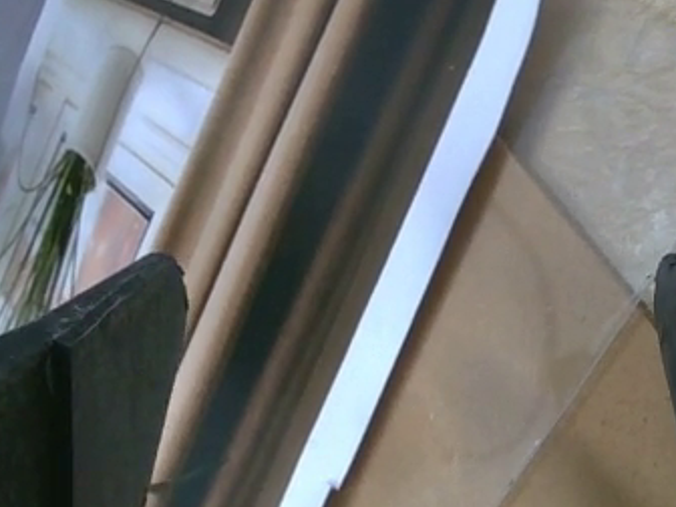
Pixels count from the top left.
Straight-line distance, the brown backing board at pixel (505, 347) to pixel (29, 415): 0.101 metres.
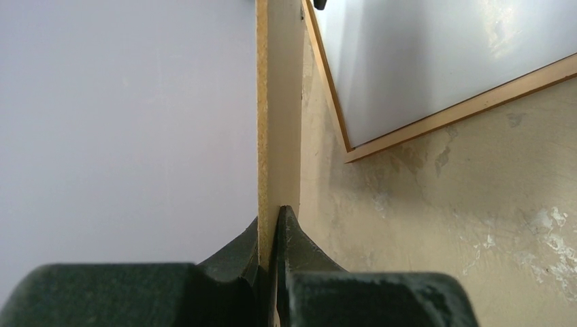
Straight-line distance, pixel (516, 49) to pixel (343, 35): 0.264 metres.
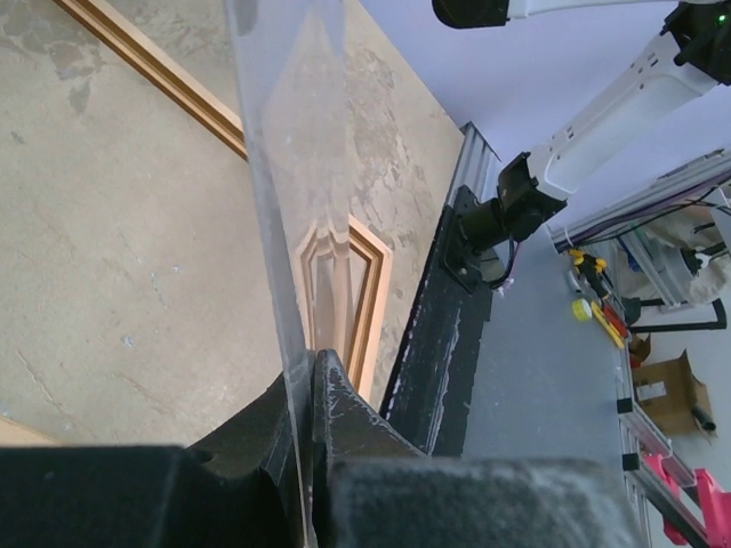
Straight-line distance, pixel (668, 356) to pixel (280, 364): 2.998 metres.
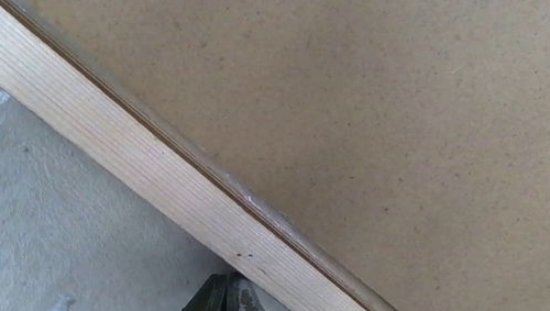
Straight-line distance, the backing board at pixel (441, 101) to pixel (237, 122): 0.062 metres.
